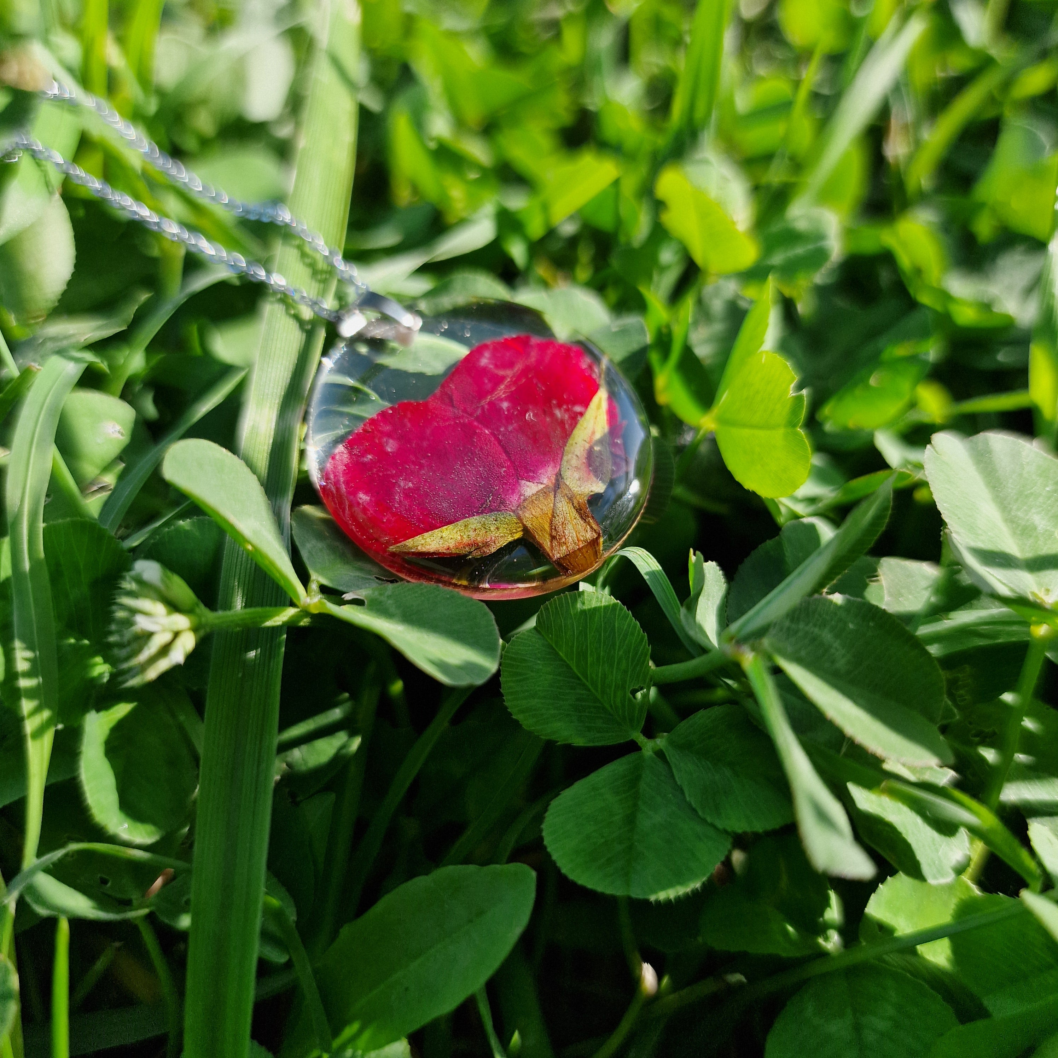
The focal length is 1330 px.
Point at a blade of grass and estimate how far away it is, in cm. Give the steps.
Pixel: (36, 579)
Opposite edges: (28, 862), (49, 359)
Apparent size = √((49 − 28)² + (862 − 359)²) = 503 px
True size ≈ 3.6 cm
Depth = focal length × true size / apparent size = 1330 × 3.6 / 503 = 9.5 cm
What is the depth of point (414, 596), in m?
0.10
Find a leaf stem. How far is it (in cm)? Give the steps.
Pixel: (834, 961)
Opposite edges: (646, 1015), (1024, 910)
Apparent size = √((1024 − 646)² + (1015 − 910)²) = 392 px
True size ≈ 2.8 cm
Depth = focal length × true size / apparent size = 1330 × 2.8 / 392 = 9.5 cm
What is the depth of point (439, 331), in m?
0.12
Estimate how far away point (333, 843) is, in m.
0.10
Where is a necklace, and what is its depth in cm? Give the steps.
Pixel: (437, 415)
Opposite edges: (46, 97), (617, 547)
Apparent size = √((617 − 46)² + (547 − 97)²) = 727 px
True size ≈ 5.8 cm
Depth = focal length × true size / apparent size = 1330 × 5.8 / 727 = 10.6 cm
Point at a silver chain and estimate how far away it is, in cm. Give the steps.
Pixel: (215, 198)
Opposite edges: (40, 93), (415, 325)
Apparent size = √((415 − 40)² + (325 − 93)²) = 441 px
True size ≈ 4.0 cm
Depth = focal length × true size / apparent size = 1330 × 4.0 / 441 = 12.1 cm
